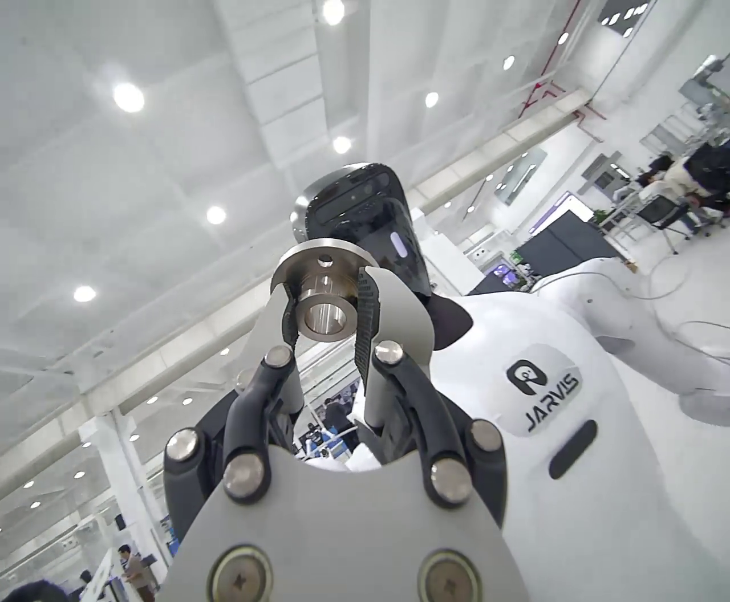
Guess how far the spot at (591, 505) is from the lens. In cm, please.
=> 22.5 cm.
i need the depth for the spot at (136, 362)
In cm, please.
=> 405.2 cm.
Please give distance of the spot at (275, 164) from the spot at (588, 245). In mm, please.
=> 3800 mm.
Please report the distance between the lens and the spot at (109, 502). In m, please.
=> 4.185 m.
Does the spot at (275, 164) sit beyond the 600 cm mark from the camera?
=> No.
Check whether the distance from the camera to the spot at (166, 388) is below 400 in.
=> Yes.
